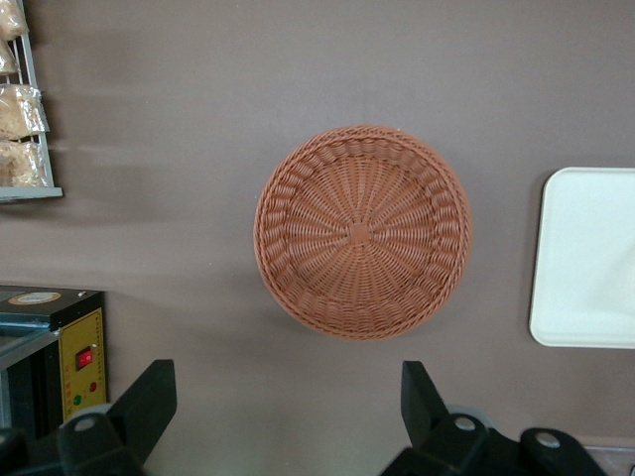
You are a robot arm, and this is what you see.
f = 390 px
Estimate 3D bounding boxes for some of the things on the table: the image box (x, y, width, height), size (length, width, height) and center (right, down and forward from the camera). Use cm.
1. brown wicker basket: [254, 125, 217, 215], [28.3, 28.2, 5.7], [6.2, -0.4, 54.4] cm

